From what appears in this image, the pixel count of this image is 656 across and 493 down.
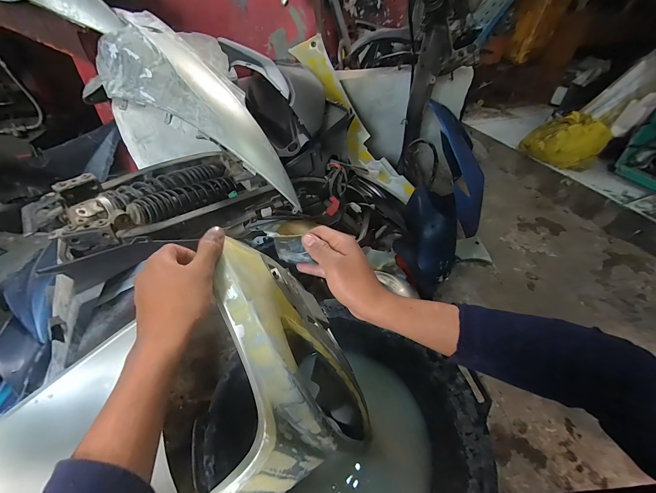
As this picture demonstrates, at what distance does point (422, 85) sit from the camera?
0.85m

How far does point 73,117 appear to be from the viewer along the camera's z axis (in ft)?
3.40

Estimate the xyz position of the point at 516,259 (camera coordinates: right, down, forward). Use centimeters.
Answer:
(68.2, 4.5, 104.4)

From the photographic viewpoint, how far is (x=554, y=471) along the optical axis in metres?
0.60

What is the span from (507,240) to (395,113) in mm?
641

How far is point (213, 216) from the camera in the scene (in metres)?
0.58

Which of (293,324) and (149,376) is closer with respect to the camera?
(149,376)

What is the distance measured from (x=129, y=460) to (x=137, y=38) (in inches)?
30.04

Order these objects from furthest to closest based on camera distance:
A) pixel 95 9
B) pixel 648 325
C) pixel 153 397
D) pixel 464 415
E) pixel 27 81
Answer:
pixel 27 81
pixel 648 325
pixel 95 9
pixel 464 415
pixel 153 397

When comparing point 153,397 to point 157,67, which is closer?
point 153,397

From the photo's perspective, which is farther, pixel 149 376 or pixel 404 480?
pixel 404 480

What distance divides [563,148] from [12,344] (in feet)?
6.21

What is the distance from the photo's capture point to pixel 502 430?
0.65 m

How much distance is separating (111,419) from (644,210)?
1712 mm

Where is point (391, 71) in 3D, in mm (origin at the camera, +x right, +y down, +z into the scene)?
(220, -606, 999)

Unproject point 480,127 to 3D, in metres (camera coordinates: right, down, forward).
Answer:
(0.855, -0.667, 1.614)

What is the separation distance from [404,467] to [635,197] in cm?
140.4

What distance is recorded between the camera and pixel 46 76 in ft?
3.14

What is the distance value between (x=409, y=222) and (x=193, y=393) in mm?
752

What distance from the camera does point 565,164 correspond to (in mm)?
1261

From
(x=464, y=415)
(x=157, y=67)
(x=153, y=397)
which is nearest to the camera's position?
(x=153, y=397)

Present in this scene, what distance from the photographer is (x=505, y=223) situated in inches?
45.56

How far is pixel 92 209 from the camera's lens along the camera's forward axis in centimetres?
48.5
